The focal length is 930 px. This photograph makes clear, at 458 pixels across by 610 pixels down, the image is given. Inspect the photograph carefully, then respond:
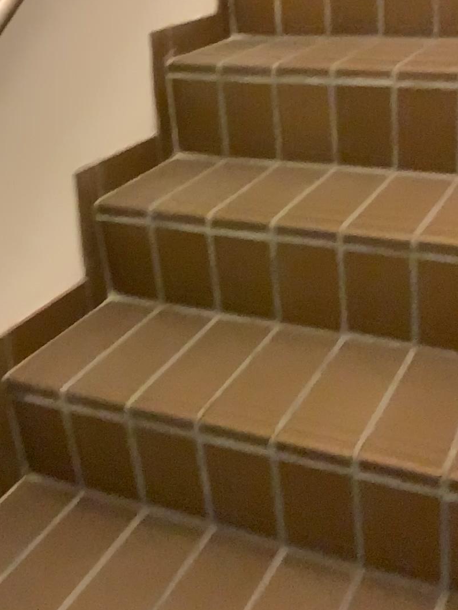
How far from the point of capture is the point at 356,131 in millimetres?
1577

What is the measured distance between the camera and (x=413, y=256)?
1311mm

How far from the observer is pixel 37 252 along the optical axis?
1.41 meters

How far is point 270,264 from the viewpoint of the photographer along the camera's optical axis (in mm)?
1432

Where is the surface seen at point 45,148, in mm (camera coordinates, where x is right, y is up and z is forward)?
(-279, 238, 1387)

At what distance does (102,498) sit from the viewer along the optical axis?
1374mm

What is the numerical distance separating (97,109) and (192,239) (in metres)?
0.27

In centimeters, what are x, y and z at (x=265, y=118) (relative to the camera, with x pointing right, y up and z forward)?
(7, 33, 164)

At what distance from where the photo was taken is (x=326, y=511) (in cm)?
121

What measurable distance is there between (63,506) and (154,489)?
14 centimetres

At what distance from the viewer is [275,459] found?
1200 millimetres

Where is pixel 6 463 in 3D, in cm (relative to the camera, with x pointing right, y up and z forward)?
(-33, -24, 141)

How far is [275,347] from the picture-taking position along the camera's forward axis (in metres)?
1.41

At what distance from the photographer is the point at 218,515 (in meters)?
1.30
